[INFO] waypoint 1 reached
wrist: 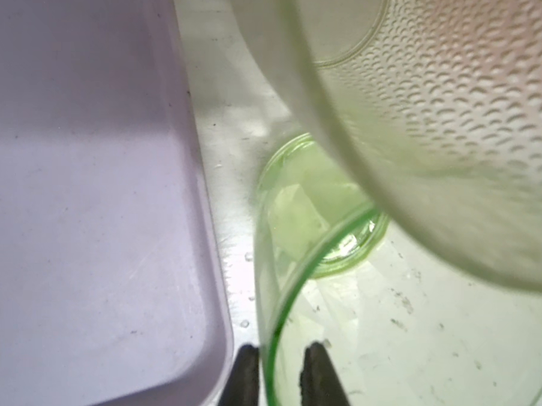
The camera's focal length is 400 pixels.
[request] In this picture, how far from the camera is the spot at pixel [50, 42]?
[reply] Depth: 119 mm.
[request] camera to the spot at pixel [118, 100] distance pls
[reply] 130 mm from the camera.
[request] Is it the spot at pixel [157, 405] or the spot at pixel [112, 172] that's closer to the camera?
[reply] The spot at pixel [112, 172] is closest.
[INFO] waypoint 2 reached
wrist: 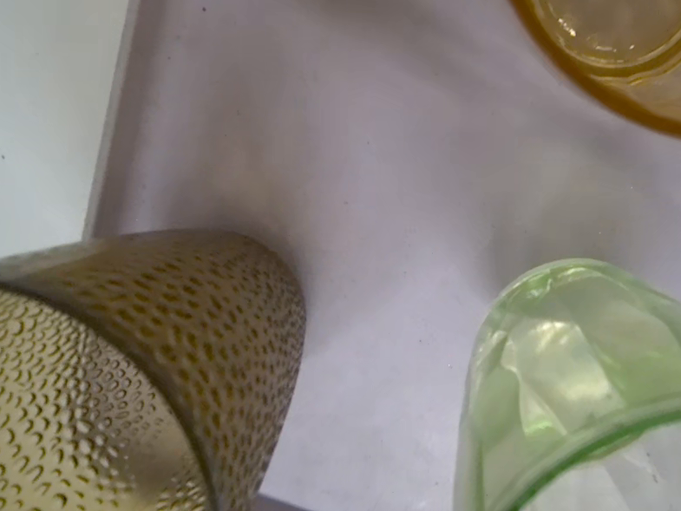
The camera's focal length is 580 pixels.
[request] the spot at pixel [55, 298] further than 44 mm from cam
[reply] yes
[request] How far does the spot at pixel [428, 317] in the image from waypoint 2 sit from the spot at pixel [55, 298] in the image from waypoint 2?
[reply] Roughly 112 mm in a straight line.
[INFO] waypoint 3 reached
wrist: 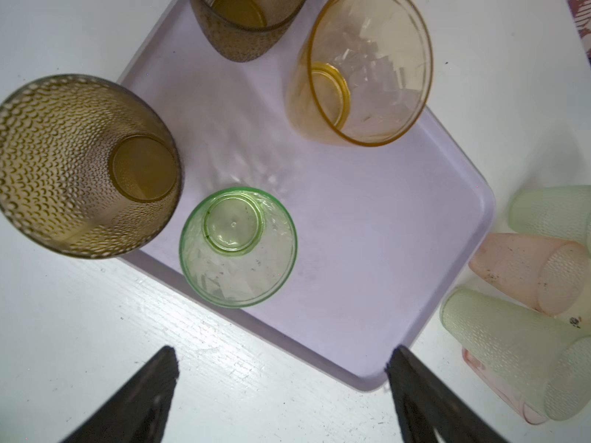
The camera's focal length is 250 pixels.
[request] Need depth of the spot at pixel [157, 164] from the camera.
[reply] It's 195 mm away.
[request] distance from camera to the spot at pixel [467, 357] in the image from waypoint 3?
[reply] The spot at pixel [467, 357] in the image from waypoint 3 sits about 354 mm away.
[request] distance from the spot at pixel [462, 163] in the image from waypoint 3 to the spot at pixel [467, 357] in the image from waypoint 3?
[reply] That's roughly 245 mm.
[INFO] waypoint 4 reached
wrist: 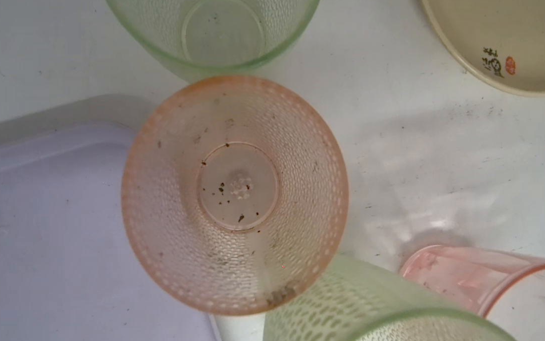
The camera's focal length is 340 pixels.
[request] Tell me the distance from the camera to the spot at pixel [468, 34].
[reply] I'd estimate 196 mm.
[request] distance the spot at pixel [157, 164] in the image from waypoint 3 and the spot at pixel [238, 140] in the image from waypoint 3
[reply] I'd say 69 mm.
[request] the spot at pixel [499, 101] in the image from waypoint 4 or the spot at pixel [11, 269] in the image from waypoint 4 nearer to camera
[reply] It's the spot at pixel [11, 269] in the image from waypoint 4.
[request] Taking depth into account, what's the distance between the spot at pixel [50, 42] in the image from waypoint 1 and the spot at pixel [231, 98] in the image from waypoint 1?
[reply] ~58 mm
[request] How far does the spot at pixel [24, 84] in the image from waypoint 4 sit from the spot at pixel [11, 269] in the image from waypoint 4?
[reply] About 87 mm apart.
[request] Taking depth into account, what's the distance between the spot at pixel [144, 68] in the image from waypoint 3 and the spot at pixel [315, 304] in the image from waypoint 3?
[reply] Straight line: 251 mm.
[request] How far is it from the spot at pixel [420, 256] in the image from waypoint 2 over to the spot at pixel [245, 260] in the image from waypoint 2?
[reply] They're about 54 mm apart.
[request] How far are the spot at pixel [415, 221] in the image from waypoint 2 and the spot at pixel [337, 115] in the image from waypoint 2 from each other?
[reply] approx 38 mm
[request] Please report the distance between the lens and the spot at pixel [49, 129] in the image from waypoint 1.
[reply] Depth: 129 mm.
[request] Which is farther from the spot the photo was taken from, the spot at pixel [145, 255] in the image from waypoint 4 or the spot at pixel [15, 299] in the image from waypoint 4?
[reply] Looks like the spot at pixel [15, 299] in the image from waypoint 4.
